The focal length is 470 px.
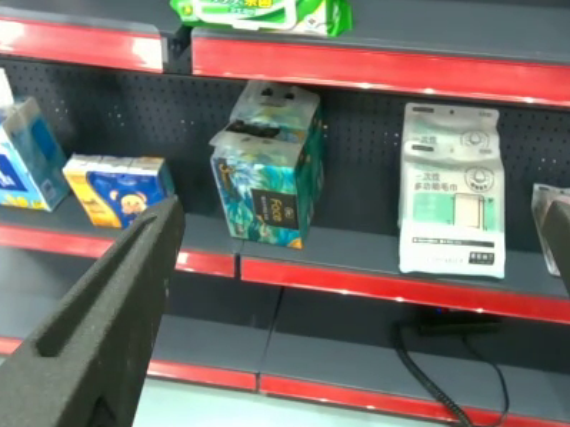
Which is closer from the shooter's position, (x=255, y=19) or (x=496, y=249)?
(x=255, y=19)

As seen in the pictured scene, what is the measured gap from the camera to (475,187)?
29.99 inches

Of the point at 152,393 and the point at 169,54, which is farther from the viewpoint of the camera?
the point at 152,393

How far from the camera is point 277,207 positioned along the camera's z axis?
75.0 cm

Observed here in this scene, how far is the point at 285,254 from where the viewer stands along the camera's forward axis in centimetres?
80.2

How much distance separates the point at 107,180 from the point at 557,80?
66.1cm

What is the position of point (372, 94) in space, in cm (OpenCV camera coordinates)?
(16.6, -22.2, 87.1)

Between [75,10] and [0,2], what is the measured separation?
0.314 ft

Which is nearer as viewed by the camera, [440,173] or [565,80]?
[565,80]

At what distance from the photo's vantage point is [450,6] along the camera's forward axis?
0.564 metres

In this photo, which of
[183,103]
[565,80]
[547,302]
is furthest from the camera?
[183,103]

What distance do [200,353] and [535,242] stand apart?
756 mm

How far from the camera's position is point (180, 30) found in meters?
0.544

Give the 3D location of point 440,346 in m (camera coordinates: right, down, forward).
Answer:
(0.372, 0.318, 1.057)

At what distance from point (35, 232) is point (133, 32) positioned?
19.88 inches

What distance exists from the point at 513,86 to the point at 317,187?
44.0 centimetres

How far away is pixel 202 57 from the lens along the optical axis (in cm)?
54.3

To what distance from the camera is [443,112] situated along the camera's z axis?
855 mm

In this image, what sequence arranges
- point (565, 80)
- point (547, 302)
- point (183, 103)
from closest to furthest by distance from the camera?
1. point (565, 80)
2. point (547, 302)
3. point (183, 103)

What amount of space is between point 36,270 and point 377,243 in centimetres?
100.3

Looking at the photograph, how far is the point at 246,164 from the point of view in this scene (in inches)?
27.65

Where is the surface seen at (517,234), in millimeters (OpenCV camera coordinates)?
(428, 40, 808)

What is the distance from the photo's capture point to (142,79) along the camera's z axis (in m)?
0.947
